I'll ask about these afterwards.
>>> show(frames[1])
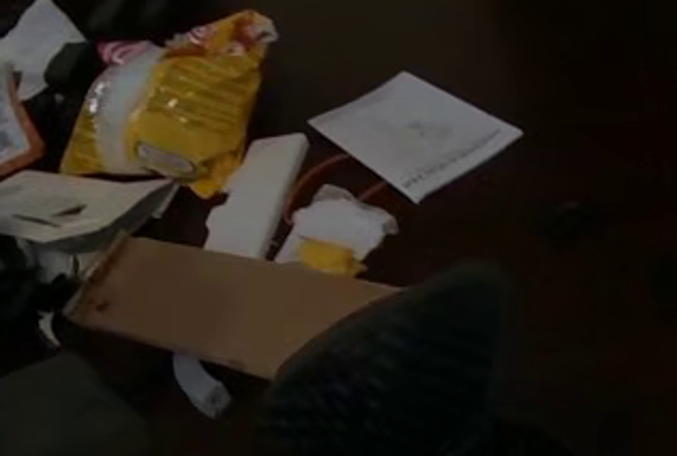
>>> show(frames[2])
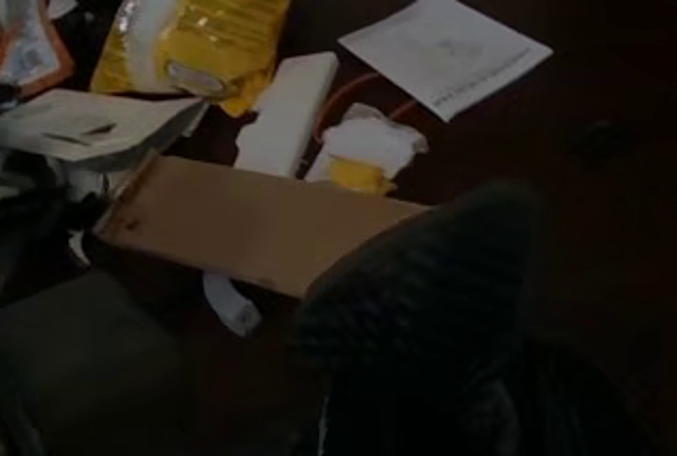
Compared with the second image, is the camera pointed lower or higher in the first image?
higher
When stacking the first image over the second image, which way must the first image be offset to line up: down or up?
up
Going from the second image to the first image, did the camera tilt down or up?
up
